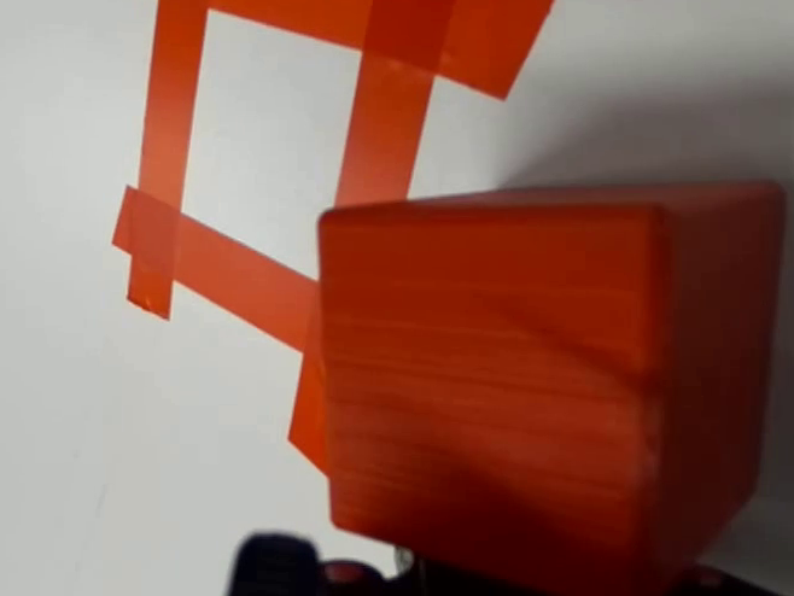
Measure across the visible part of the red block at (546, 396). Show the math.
Physical size: about 6.8 cm
Edges: (316, 396), (766, 396)
Size in pixels = 766 - 316 = 450 px
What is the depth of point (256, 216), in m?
0.20
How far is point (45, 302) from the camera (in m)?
0.27
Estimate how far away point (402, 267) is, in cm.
11.1
